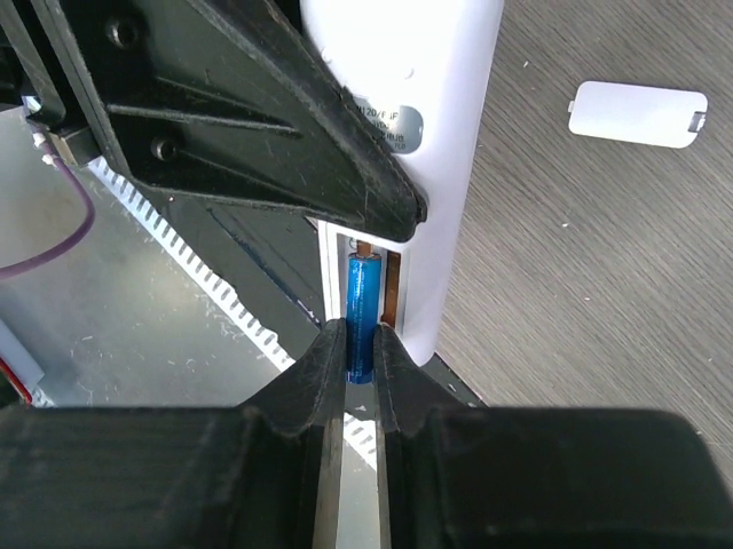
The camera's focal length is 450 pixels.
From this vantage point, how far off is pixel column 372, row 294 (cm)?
13.6 centimetres
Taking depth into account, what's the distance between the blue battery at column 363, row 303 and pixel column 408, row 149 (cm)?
5.1 centimetres
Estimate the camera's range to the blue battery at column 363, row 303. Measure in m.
0.136 metres
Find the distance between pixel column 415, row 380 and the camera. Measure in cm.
9.1 centimetres
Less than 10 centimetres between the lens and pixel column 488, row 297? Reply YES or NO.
NO
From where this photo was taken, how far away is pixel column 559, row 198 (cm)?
26.4 centimetres
